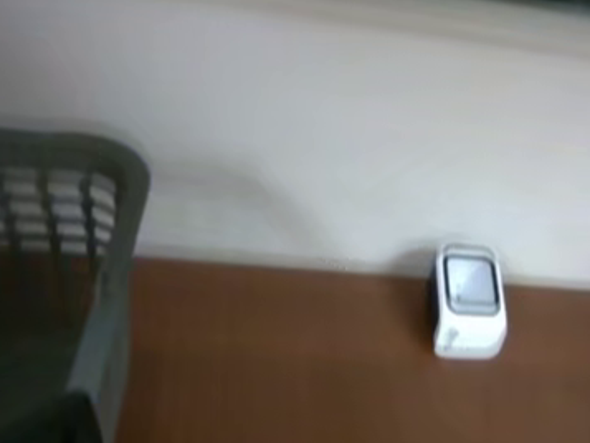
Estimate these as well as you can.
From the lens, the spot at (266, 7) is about 53.2 centimetres away.
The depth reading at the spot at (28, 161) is 48.0 centimetres.
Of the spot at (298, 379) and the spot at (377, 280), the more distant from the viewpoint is the spot at (377, 280).
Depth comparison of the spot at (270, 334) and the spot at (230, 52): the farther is the spot at (270, 334).
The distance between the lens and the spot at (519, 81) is 57.5 centimetres.
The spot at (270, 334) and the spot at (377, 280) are 18.0 centimetres apart.
